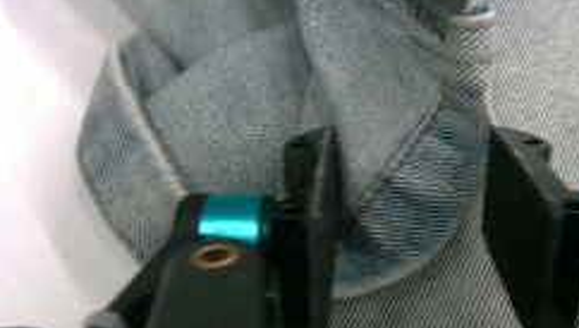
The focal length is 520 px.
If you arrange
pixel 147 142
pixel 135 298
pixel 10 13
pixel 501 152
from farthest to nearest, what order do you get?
1. pixel 10 13
2. pixel 147 142
3. pixel 501 152
4. pixel 135 298

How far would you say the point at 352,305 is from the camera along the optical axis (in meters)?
0.12

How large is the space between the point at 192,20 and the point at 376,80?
0.202ft

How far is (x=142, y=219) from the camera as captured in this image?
0.397ft

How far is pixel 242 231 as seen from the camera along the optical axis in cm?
8.7

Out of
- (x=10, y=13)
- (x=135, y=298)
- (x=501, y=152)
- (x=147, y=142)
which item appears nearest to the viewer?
(x=135, y=298)

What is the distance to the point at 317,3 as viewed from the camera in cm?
13.6

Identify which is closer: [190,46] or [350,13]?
[350,13]

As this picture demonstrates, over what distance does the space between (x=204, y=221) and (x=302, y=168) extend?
0.073ft

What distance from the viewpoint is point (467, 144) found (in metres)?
0.12

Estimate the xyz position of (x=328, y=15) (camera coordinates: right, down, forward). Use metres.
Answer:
(0.010, -0.037, 0.135)

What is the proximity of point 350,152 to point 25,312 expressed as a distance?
8.3 centimetres

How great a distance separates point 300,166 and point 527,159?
0.04 metres

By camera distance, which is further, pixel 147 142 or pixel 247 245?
pixel 147 142

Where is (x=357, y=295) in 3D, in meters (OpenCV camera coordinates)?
(0.016, 0.030, 0.117)

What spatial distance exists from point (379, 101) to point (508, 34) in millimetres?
66

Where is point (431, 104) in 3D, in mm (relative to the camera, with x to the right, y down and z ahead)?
(34, -14, 122)

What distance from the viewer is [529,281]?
0.08 m

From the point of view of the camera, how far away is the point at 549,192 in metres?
0.08

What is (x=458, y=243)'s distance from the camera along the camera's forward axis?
119mm

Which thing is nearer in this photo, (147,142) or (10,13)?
(147,142)

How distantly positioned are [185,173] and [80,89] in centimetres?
3.6

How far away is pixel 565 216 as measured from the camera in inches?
2.92
